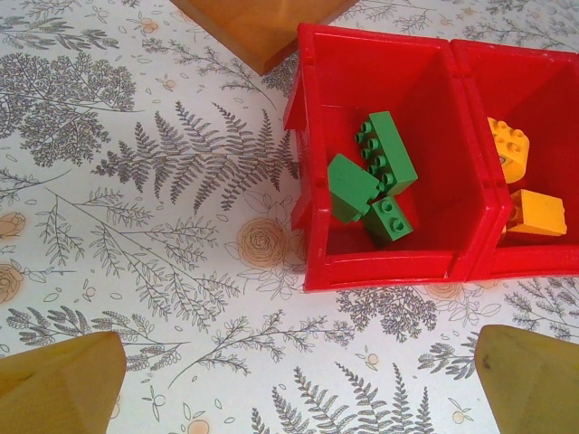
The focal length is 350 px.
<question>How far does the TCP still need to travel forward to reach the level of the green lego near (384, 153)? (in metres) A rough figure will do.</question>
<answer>0.20 m.</answer>
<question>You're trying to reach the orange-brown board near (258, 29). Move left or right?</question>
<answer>Left.</answer>
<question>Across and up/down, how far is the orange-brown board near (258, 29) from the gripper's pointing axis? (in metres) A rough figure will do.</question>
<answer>0.03 m left, then 0.09 m up.</answer>
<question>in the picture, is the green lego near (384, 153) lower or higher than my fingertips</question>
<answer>Higher.</answer>
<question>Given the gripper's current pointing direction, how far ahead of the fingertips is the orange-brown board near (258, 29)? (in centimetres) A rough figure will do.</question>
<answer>29 cm.</answer>
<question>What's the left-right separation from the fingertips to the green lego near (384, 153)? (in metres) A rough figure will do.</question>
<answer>0.07 m right.</answer>
